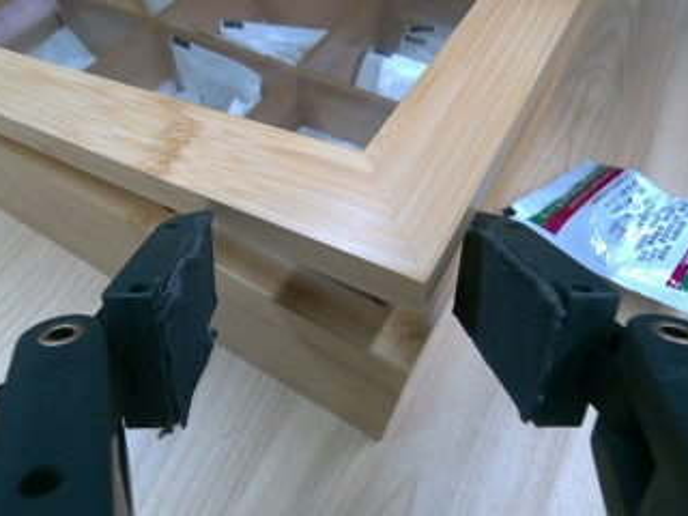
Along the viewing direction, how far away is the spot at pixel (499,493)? Roughly 16.3 centimeters.
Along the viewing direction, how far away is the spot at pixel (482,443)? 17.2 centimeters.
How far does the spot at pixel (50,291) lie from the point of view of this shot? 19.9 centimeters, roughly.
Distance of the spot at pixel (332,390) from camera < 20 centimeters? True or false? True.
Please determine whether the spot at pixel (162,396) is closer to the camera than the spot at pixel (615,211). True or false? True.
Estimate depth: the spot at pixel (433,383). Depth: 18.3 centimeters.
